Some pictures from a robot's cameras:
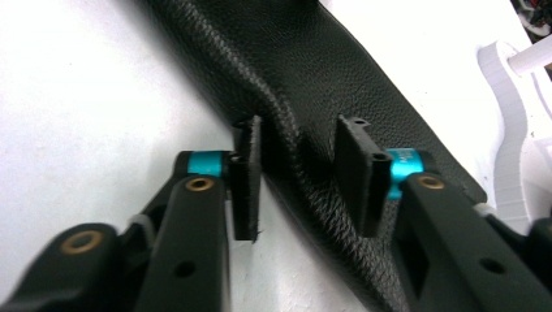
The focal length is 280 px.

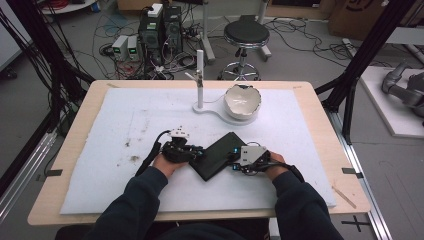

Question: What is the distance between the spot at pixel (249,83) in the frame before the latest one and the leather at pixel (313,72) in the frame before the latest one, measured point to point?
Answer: 3.7cm.

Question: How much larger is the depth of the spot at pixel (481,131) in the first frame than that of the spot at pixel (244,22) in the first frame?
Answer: 9.4cm.

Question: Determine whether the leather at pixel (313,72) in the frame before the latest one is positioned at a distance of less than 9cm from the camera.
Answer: No.

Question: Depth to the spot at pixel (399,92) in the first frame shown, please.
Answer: 15.0cm.

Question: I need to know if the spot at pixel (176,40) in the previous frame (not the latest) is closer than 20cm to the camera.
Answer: Yes.

